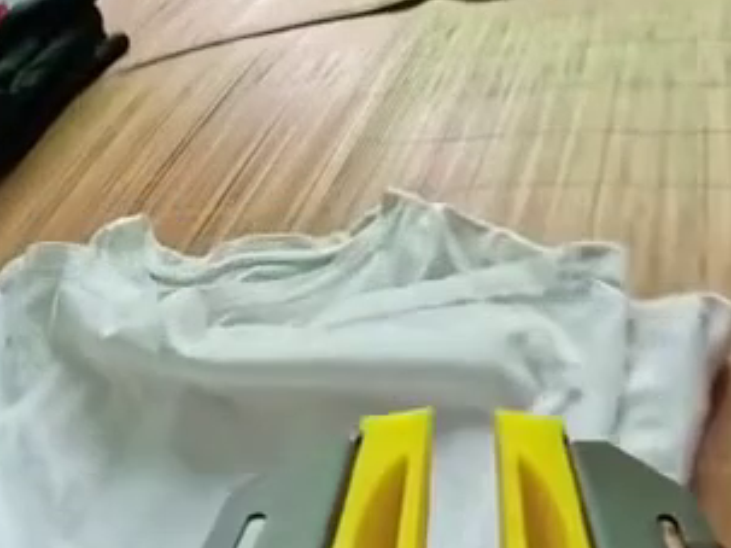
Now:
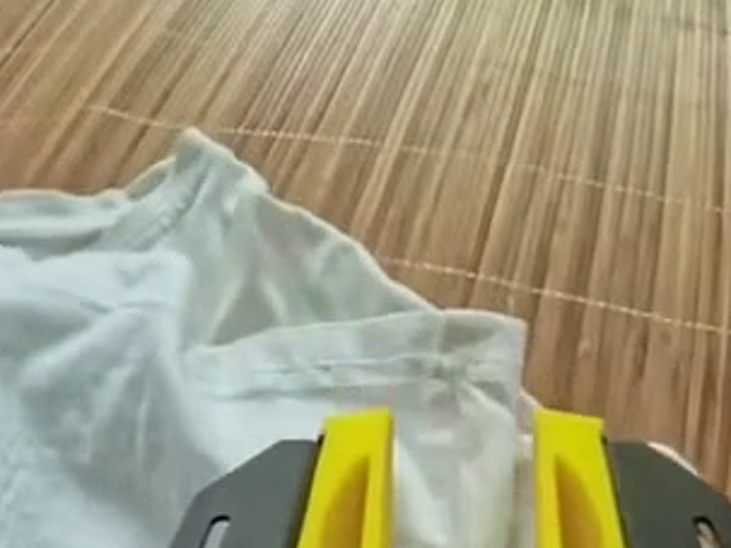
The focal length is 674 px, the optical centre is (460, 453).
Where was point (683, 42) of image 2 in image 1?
[712, 95]
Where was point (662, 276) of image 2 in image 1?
[712, 238]
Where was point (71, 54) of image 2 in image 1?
[290, 164]
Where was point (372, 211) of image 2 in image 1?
[515, 223]
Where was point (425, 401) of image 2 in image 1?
[562, 294]
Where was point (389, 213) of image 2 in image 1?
[526, 225]
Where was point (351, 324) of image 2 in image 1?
[511, 270]
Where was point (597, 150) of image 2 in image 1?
[659, 169]
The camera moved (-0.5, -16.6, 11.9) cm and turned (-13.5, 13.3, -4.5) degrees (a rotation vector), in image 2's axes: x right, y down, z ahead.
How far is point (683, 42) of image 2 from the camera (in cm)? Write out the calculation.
Same point in image 1: (712, 95)
Lens distortion: too large to triangulate
Depth ≈ 36.3 cm
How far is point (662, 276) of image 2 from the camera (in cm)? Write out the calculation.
Same point in image 1: (712, 238)
Lens distortion: too large to triangulate
Depth ≈ 30.7 cm
